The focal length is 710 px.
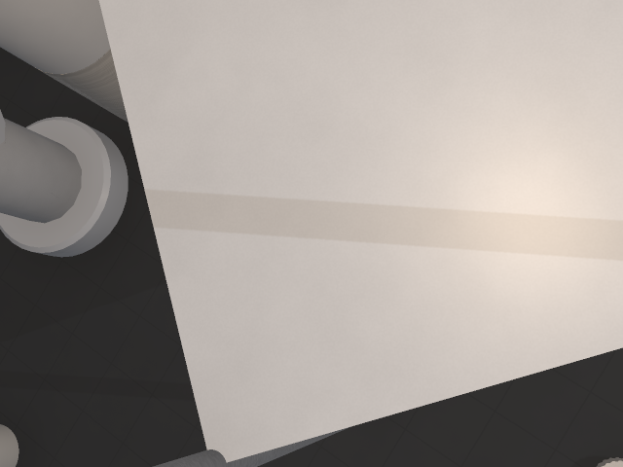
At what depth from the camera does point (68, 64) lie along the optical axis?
44.5cm

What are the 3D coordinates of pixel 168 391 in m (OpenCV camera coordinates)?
(-0.114, 0.127, 0.569)

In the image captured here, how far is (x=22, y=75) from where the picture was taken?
0.66m

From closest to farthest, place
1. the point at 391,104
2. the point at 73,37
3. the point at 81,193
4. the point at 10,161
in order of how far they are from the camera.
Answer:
the point at 391,104 → the point at 73,37 → the point at 10,161 → the point at 81,193

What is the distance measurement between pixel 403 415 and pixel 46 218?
1.058ft

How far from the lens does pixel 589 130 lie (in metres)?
0.22

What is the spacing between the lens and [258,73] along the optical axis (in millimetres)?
256

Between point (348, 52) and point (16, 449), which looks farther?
point (16, 449)

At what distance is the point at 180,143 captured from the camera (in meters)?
0.26

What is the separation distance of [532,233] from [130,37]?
0.546 feet

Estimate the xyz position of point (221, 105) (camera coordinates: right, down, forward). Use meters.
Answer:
(-0.033, -0.047, 0.258)

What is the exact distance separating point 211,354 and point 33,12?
0.25 m

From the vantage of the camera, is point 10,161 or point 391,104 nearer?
point 391,104

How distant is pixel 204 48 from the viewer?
264 mm

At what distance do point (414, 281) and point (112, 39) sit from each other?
151 mm

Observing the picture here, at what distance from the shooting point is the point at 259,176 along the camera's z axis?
0.25m

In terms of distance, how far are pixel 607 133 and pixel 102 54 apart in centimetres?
33.2

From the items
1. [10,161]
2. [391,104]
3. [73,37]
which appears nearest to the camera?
[391,104]

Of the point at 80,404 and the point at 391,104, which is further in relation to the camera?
the point at 80,404

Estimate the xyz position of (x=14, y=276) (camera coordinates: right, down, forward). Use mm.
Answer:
(-263, 38, 628)

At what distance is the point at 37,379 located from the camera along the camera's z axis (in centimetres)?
60.4

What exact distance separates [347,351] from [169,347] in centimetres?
37.0

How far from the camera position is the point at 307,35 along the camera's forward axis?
253 millimetres
